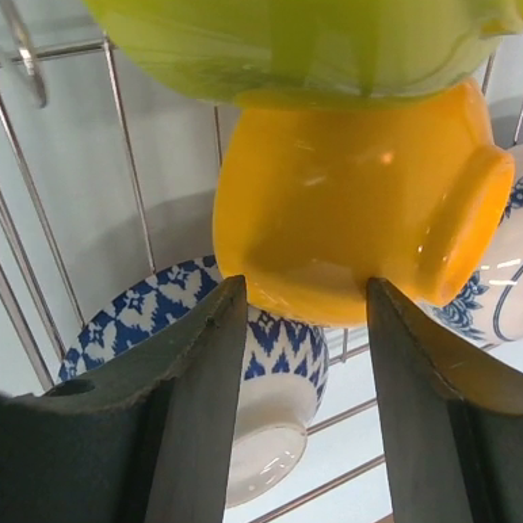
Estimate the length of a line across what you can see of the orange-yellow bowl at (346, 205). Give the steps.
True span ≈ 9.4 cm
Opposite edges: (213, 223), (508, 195)
Apparent span = √((508 − 213)² + (223 − 195)²) = 296 px
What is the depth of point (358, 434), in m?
0.408
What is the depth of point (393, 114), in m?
0.139
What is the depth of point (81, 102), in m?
0.179
